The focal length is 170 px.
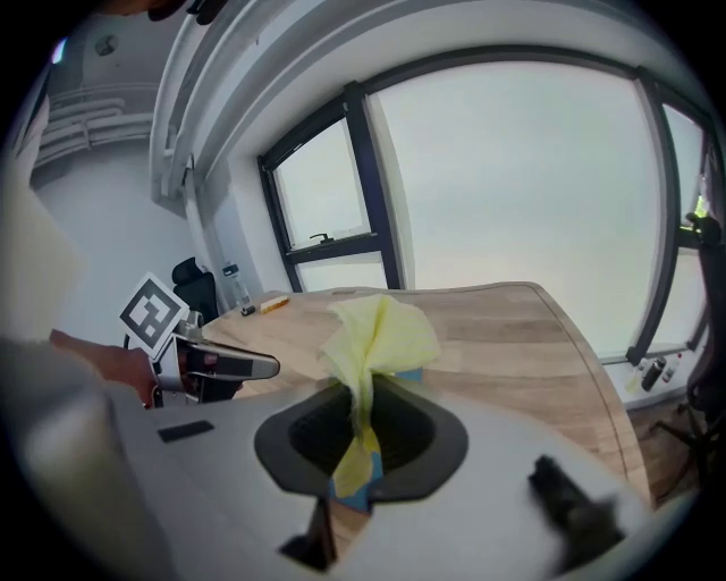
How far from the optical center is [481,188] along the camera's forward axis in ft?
2.029

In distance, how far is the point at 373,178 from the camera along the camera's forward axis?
29.19 inches

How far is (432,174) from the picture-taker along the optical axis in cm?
69.6

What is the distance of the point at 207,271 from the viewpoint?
113.9 centimetres

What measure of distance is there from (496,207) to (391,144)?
0.589 meters

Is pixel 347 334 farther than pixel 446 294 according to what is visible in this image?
No

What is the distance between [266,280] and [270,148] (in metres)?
1.031

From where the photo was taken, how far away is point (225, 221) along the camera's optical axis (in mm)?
1153

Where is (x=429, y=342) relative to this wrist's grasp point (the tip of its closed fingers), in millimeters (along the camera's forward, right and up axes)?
(4, 50, 17)

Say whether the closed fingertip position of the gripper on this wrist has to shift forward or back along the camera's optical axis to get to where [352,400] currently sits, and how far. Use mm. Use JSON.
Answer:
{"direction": "back", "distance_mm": 21}

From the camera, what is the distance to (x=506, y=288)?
0.413m

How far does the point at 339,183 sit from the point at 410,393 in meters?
1.110

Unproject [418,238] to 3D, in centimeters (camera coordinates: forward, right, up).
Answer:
(86.1, 27.2, 26.8)

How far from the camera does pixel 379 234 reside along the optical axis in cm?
84.9

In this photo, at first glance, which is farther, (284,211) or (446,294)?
(284,211)

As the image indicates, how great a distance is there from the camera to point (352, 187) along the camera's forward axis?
904 mm

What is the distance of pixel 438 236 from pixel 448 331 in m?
0.629

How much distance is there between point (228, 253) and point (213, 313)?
0.560 meters

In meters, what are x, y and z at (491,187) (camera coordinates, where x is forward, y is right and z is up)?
(0.594, 0.557, 0.453)

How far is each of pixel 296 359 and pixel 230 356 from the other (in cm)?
21.2

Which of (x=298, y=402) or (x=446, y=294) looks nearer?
(x=298, y=402)

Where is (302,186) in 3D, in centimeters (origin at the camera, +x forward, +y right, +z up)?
(105.2, -44.6, 72.1)

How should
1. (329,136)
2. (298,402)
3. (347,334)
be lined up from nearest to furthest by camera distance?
(298,402)
(347,334)
(329,136)

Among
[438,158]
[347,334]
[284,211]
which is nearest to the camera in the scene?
[347,334]

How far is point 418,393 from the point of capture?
7.4 centimetres

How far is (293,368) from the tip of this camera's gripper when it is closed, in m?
0.280

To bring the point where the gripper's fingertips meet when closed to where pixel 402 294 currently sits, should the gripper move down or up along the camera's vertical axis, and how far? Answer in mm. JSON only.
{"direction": "up", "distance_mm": 38}
